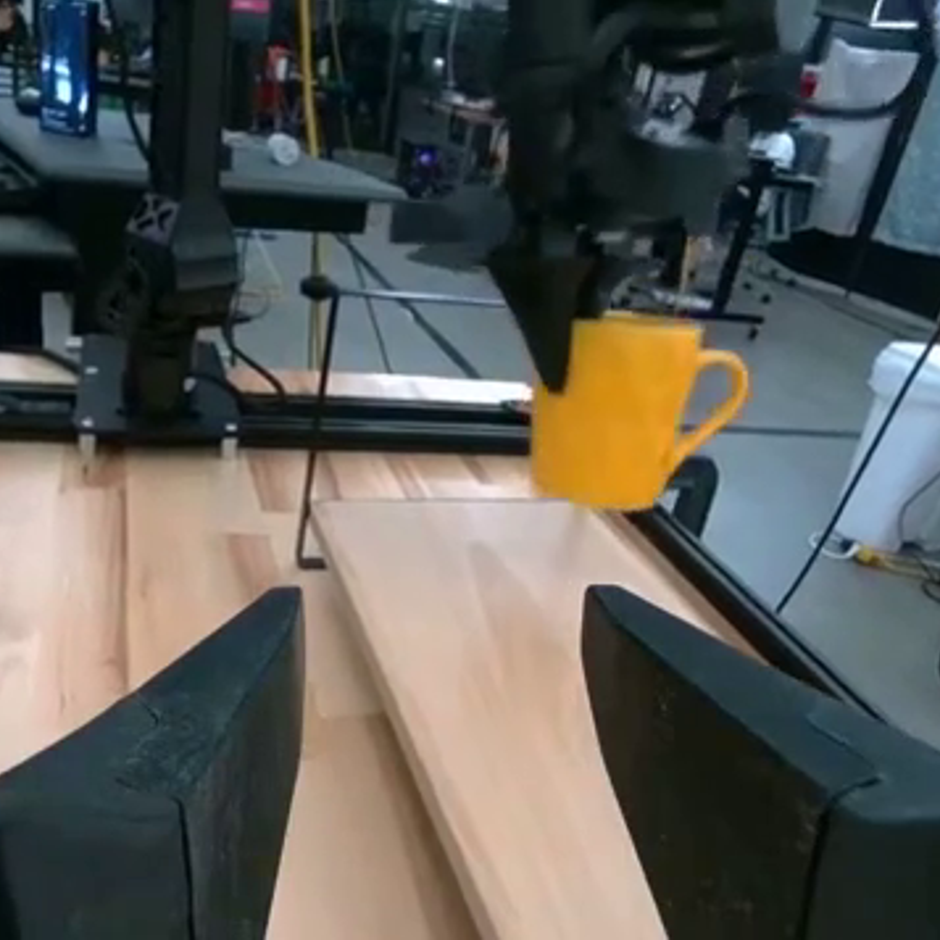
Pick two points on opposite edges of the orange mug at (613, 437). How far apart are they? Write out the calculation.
True size: about 11.0 cm
Opposite edges: (573, 502), (684, 324)
Size in the image = sqrt((684 - 573)^2 + (502 - 324)^2) = 210 px
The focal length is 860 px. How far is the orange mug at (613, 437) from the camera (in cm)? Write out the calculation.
Distance = focal length * true size / size in the image = 860 * 11.0 / 210 = 45.0 cm
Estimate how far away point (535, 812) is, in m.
0.342
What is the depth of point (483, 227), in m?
0.376
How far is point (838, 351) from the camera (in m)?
4.498
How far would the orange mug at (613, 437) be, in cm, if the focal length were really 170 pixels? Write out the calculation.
Distance = focal length * true size / size in the image = 170 * 11.0 / 210 = 8.9 cm
